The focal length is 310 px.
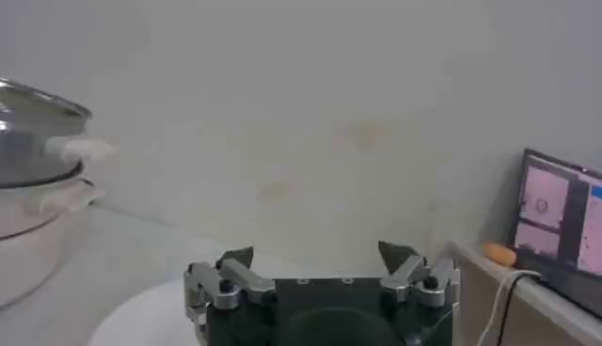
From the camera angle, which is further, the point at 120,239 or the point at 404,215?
the point at 404,215

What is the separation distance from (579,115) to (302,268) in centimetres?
70.8

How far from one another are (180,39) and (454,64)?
0.559m

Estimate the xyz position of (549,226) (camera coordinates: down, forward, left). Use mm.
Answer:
(106, 661, -538)

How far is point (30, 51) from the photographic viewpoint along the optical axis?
0.594 meters

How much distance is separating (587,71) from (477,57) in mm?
257

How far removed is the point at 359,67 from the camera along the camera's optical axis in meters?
0.622

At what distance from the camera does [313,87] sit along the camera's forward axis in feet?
2.047

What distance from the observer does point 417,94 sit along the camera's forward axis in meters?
0.639

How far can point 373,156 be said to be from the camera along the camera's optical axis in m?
0.658

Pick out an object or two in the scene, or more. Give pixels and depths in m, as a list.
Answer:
- steamer (33, 178): 0.311 m

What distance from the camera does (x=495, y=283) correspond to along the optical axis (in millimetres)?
549

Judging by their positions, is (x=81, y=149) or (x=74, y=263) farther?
(x=74, y=263)

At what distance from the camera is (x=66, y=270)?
428 mm

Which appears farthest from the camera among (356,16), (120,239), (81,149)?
(356,16)

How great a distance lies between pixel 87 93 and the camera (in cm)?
61.4

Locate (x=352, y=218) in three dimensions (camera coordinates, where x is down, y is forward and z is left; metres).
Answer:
(0.091, 0.682, -0.109)

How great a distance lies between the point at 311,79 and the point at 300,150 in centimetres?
14.6
